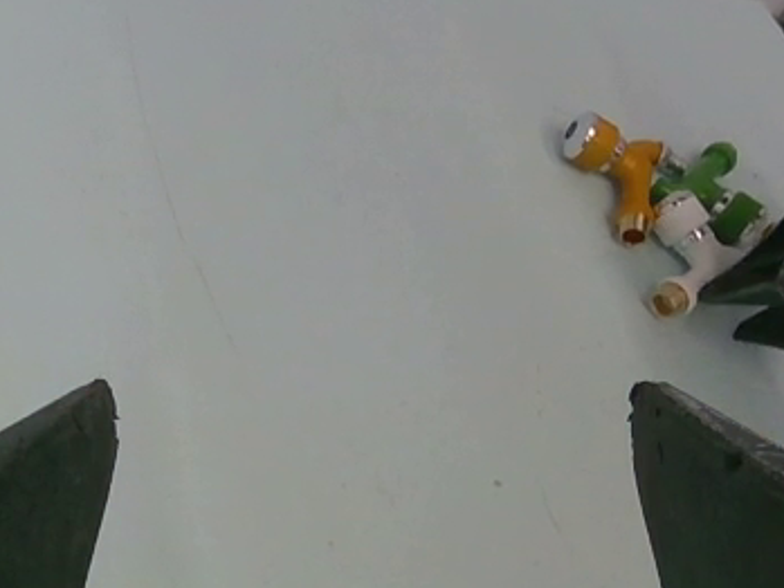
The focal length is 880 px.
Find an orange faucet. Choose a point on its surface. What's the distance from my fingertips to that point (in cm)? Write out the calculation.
Where the fingertips would meet: at (369, 403), depth ~ 14.9 cm
Orange faucet: at (594, 144), depth ~ 63.3 cm
Forward = object depth - fingertip depth = 63.3 - 14.9 = 48.4 cm
Right of the fingertips ~ 15.6 cm
Down from the fingertips ~ -12.9 cm
Distance = sqrt(forward**2 + right**2 + down**2) = sqrt(48.4**2 + 15.6**2 + (-12.9)**2) = 52.5 cm
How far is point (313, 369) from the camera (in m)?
0.485
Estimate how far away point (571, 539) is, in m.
0.484
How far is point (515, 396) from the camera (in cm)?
52.3
